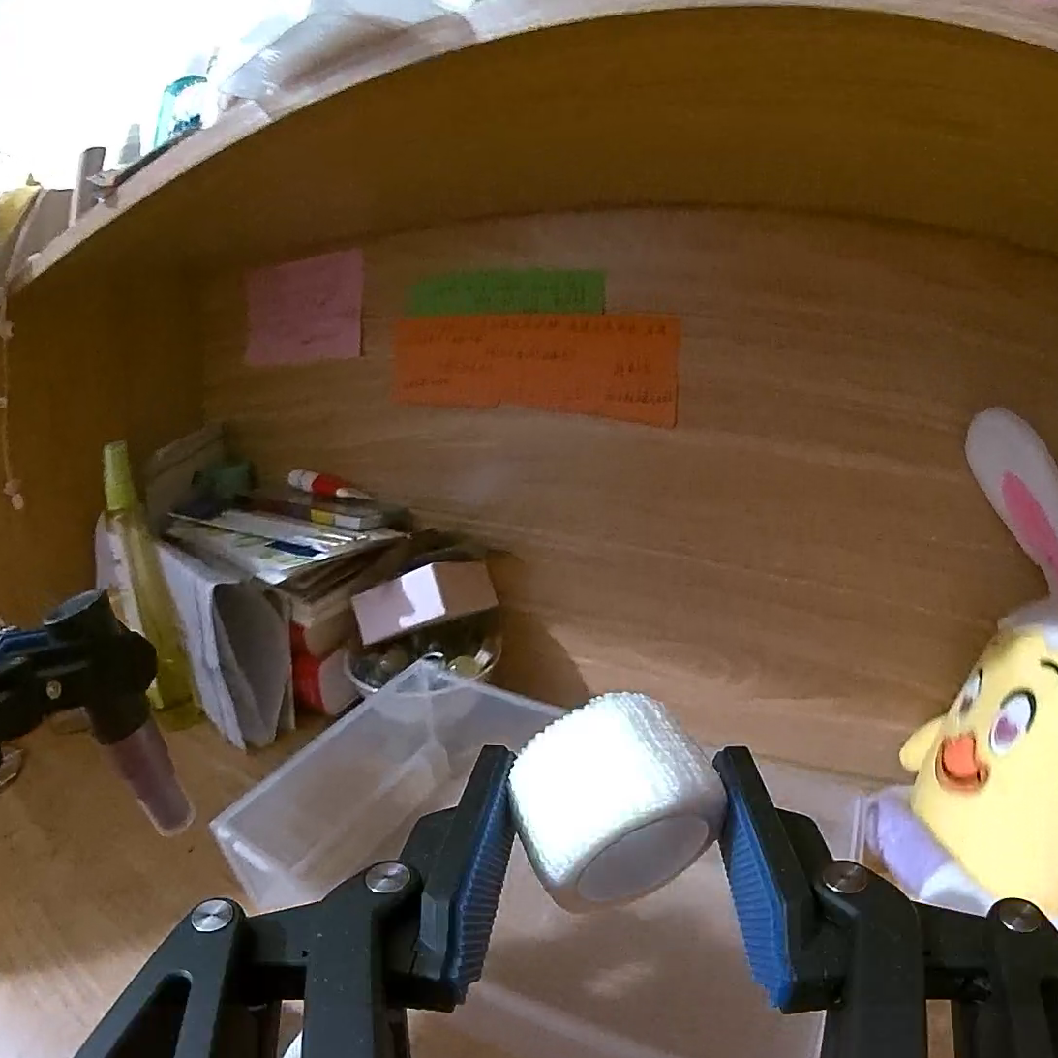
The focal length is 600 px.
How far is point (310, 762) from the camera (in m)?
0.26
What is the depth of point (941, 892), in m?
0.20
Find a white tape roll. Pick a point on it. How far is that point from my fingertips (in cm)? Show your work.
Where the fingertips would meet: pixel (614, 783), depth ≈ 12.9 cm
White tape roll: pixel (618, 798), depth ≈ 9.4 cm
Ahead = object depth - fingertip depth = 9.4 - 12.9 = -3.5 cm
Right of the fingertips ≈ 0.0 cm
Down from the fingertips ≈ -0.7 cm
Distance = √(ahead² + right² + down²) = √((-3.5)² + 0.0² + (-0.7)²) = 3.6 cm
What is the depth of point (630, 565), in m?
0.38
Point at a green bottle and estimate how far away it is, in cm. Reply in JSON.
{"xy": [138, 597], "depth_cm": 32.3}
